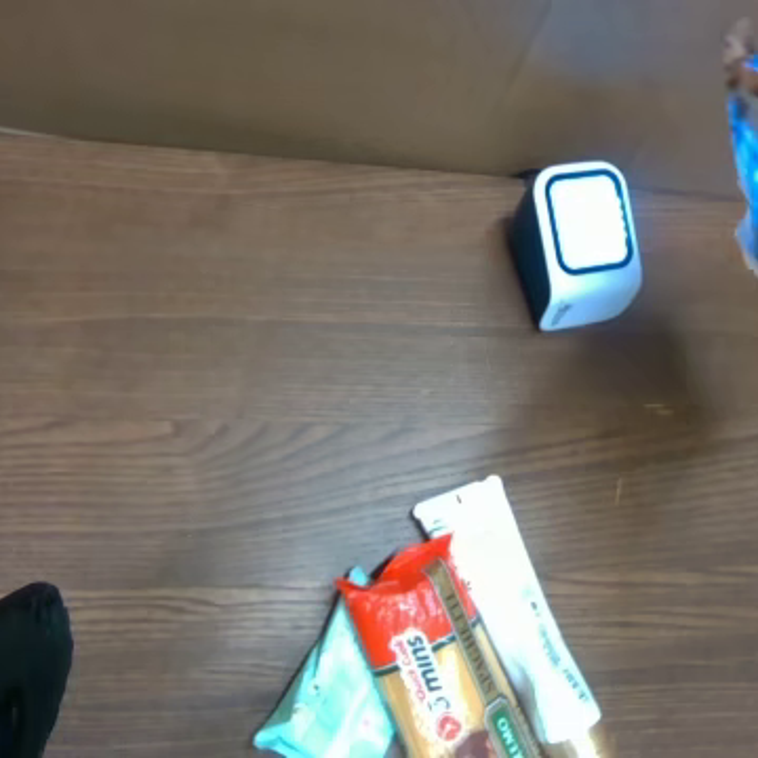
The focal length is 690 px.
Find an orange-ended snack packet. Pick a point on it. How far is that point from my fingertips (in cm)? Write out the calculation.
Where the fingertips would meet: at (414, 622), depth ≈ 9.5 cm
Orange-ended snack packet: at (443, 683), depth ≈ 45.1 cm
Ahead = object depth - fingertip depth = 45.1 - 9.5 = 35.6 cm
Right of the fingertips ≈ 1.5 cm
Down from the fingertips ≈ 16.6 cm
Total distance = sqrt(ahead^2 + right^2 + down^2) = sqrt(35.6^2 + 1.5^2 + 16.6^2) = 39.3 cm
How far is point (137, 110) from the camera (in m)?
0.580
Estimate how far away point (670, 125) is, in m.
0.615
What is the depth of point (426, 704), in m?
0.446
